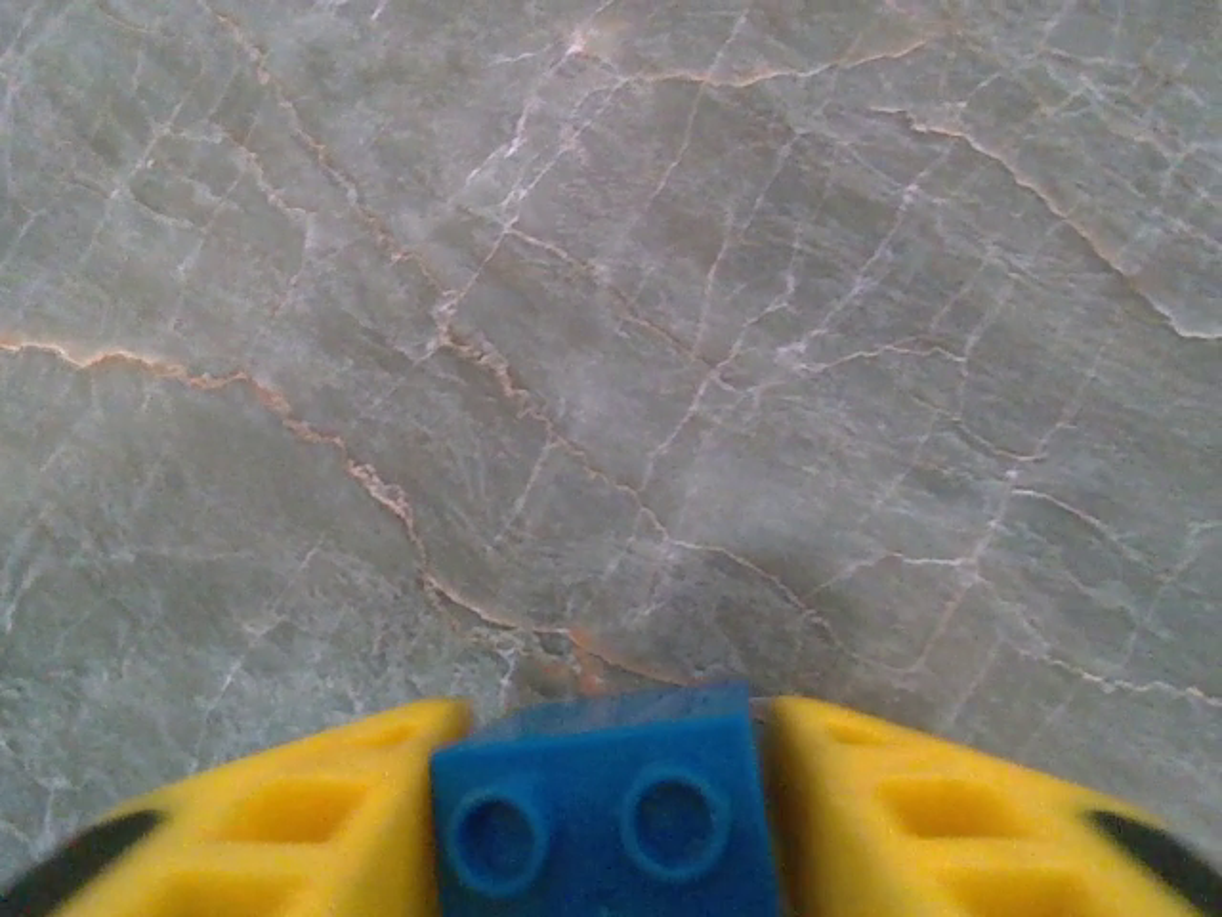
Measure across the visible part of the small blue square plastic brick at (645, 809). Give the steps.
Actual size ~ 3.2 cm
Edge pixels: (436, 829), (763, 799)
Size in pixels = sqrt((763 - 436)**2 + (829 - 799)**2) = 328 px
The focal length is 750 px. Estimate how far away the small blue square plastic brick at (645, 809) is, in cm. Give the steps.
Depth = focal length * actual size / size in pixels = 750 * 3.2 / 328 = 7.3 cm
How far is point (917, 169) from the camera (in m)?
0.117
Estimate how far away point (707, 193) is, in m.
0.122
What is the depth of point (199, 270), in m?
0.136
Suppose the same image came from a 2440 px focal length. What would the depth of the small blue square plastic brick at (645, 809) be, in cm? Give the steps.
Depth = focal length * actual size / size in pixels = 2440 * 3.2 / 328 = 23.8 cm
